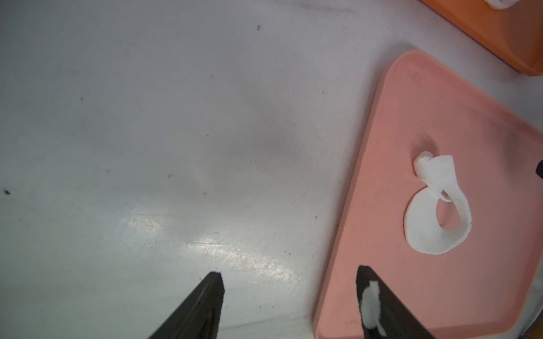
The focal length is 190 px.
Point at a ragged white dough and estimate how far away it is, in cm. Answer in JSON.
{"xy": [428, 238], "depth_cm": 20.3}
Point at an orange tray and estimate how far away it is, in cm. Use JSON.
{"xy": [462, 290], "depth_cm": 25.7}
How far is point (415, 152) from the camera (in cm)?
18.8
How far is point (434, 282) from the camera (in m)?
0.230
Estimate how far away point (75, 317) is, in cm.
11.9
